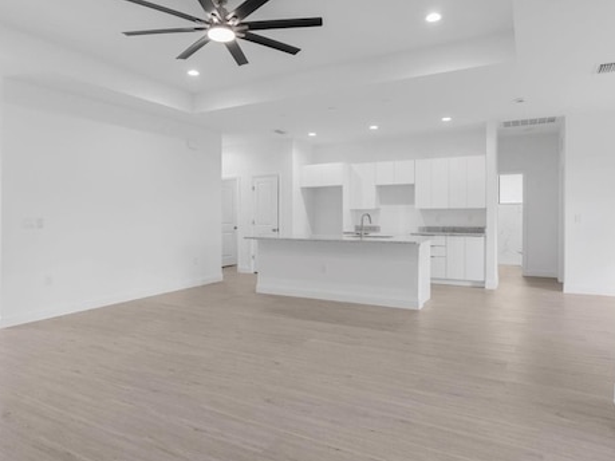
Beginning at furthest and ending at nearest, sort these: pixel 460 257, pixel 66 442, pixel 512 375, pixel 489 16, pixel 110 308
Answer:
pixel 460 257 → pixel 110 308 → pixel 489 16 → pixel 512 375 → pixel 66 442

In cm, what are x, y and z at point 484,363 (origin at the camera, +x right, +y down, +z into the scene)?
(144, 108, 326)

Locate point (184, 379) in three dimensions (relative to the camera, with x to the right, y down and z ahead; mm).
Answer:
(-899, 1092, 3009)

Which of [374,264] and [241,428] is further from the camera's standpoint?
[374,264]

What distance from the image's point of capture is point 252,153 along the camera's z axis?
29.7 ft

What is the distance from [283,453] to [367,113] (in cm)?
512

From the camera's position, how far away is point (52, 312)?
4.96 metres

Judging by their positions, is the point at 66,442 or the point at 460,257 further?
the point at 460,257

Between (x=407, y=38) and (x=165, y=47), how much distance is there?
2601 mm

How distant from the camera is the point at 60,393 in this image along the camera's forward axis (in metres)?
2.82

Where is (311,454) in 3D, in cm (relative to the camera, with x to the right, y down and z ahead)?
(2, 113, 206)

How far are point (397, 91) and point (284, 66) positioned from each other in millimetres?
1424

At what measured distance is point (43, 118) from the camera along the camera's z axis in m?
4.84

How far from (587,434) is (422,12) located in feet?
11.1

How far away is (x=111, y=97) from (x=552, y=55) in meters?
5.11

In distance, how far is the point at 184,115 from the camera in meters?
6.23

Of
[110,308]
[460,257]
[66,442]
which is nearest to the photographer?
[66,442]

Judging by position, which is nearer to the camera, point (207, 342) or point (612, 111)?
point (207, 342)

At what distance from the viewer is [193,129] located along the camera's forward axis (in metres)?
6.87

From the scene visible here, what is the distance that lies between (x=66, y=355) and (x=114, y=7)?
307 cm

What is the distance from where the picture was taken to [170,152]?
21.3 ft

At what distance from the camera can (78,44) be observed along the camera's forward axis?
437cm

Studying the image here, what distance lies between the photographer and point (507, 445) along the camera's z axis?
211cm
